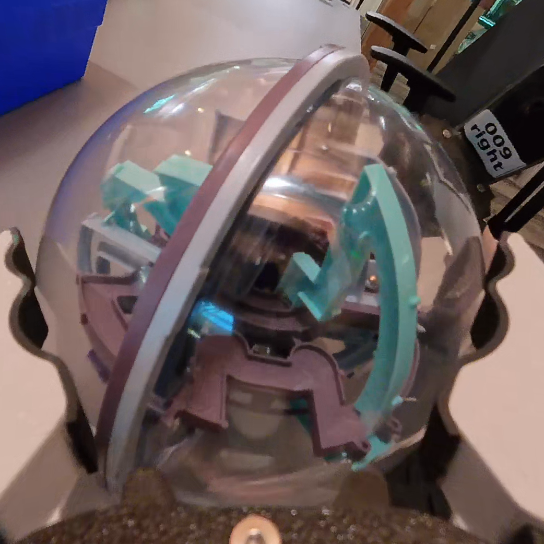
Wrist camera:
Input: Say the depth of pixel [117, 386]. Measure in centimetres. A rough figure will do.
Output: 9 centimetres
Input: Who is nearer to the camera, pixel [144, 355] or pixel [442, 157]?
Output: Pixel [144, 355]
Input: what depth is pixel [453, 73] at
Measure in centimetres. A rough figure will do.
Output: 135 centimetres
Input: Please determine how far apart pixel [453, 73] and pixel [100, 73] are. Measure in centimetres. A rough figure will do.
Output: 129 centimetres
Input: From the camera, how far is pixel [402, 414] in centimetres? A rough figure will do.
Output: 12 centimetres
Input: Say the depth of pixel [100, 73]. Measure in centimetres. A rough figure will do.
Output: 40 centimetres
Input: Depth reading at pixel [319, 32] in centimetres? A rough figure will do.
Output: 102 centimetres
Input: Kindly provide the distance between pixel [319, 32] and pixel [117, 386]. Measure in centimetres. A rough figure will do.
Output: 112 centimetres
